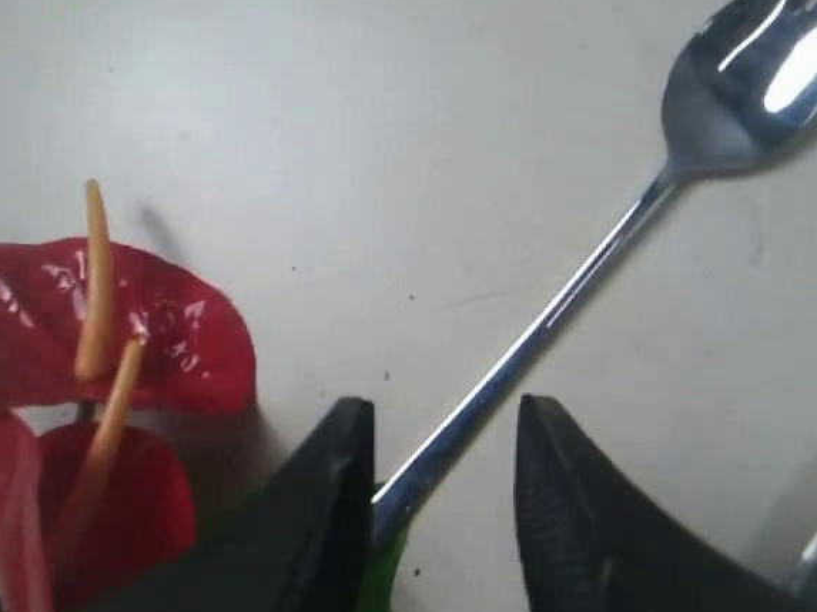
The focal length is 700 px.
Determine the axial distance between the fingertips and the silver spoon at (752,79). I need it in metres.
About 0.090 metres.
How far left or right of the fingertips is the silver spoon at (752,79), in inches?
Looks like 3.2 inches to the right.
